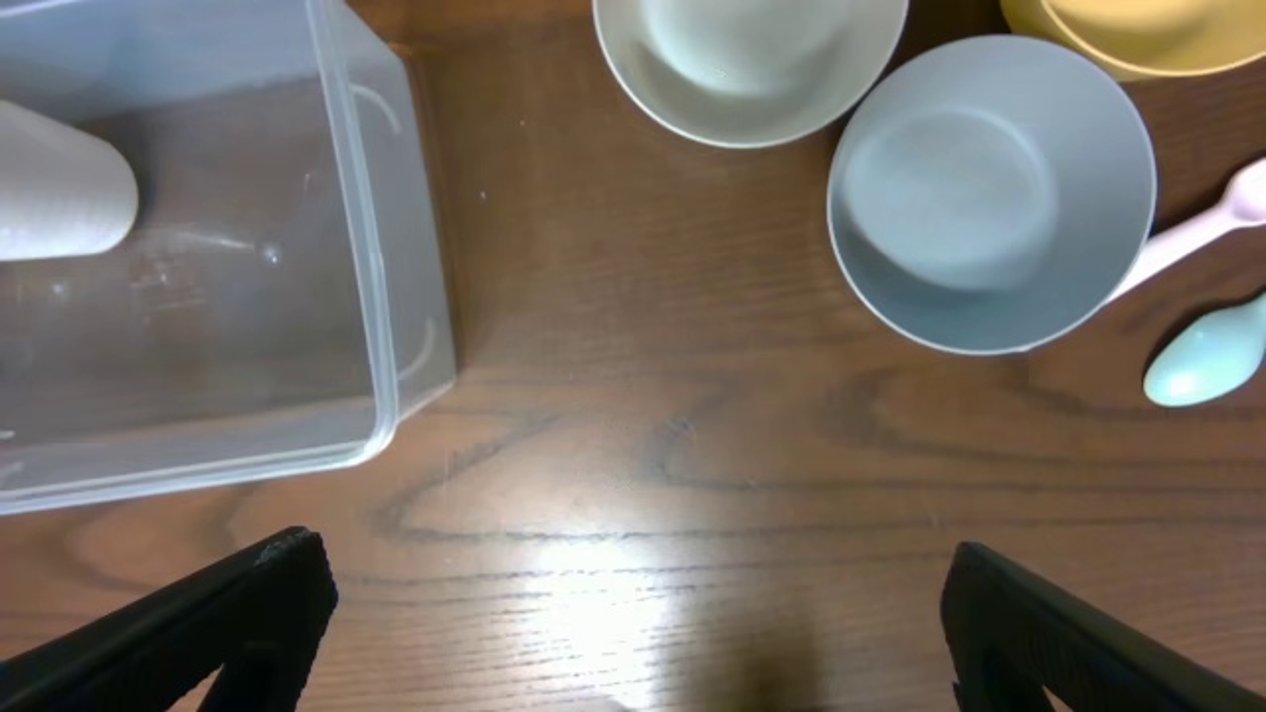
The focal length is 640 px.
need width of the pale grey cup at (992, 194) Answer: Around 4.7 in.
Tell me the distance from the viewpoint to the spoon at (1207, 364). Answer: Around 10.8 in.
